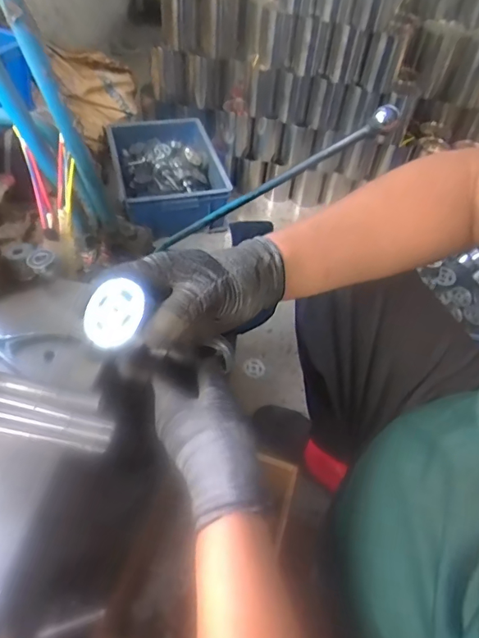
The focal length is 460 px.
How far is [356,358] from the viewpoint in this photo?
608 millimetres

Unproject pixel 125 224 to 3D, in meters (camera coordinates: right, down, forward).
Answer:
(-0.191, -0.159, 0.782)

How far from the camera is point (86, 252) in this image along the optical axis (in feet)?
2.425

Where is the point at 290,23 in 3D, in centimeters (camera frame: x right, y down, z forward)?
(11.8, -68.0, 106.8)

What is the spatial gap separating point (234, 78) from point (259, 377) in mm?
888

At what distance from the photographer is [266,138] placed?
4.262ft

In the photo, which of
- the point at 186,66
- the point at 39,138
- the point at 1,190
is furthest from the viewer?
the point at 186,66

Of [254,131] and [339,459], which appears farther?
[254,131]

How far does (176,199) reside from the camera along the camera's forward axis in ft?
3.926

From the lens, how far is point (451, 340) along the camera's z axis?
0.577 metres

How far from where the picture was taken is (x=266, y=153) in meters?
1.327

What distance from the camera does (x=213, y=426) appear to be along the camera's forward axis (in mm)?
369

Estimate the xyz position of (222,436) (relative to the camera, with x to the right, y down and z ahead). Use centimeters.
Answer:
(-1.3, 9.3, 36.6)

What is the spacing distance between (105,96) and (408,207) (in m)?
1.230

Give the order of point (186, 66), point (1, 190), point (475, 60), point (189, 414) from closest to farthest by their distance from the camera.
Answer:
1. point (189, 414)
2. point (1, 190)
3. point (475, 60)
4. point (186, 66)

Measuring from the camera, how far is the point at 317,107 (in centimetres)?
117.1

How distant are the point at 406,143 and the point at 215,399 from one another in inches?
42.40

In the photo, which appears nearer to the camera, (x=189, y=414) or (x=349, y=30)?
(x=189, y=414)

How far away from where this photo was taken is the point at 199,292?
1.171ft

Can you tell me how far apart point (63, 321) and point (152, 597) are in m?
0.445

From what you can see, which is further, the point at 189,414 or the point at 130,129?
the point at 130,129

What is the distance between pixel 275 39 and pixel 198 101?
1.207 feet

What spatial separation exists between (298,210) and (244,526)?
1.175 m
